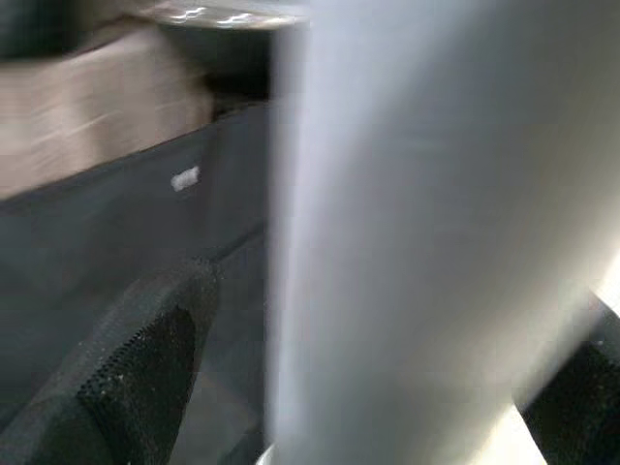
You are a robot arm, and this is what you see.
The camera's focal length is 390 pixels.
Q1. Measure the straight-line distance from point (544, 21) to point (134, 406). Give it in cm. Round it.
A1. 7

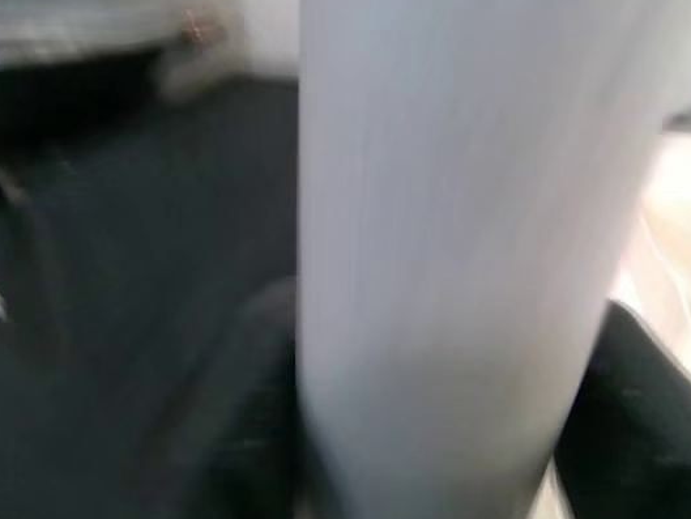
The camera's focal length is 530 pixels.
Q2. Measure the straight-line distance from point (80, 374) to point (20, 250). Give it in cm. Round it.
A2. 13

